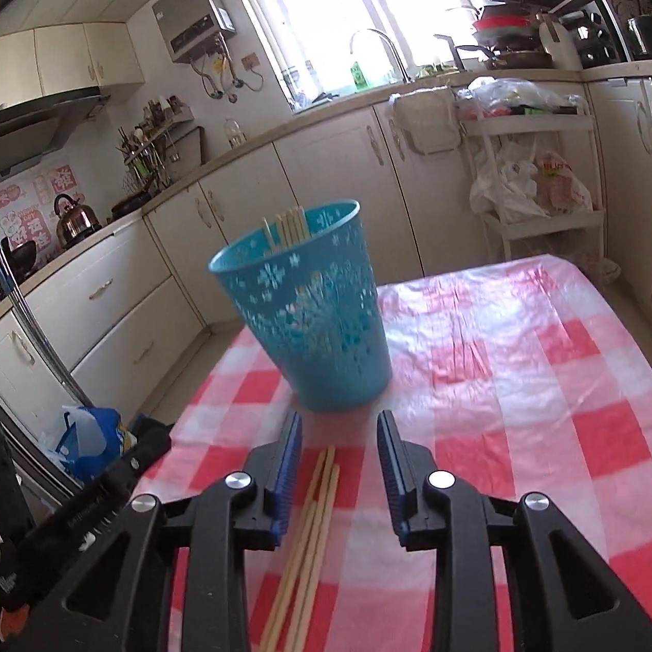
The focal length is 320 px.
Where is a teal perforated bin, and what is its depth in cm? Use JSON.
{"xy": [307, 318], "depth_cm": 21.3}
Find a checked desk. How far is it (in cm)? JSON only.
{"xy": [569, 411], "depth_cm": 18.7}
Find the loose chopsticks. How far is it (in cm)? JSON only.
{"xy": [310, 539], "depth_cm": 18.6}
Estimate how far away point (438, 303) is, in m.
0.356
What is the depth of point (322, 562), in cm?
16.9
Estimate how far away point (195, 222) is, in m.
1.157
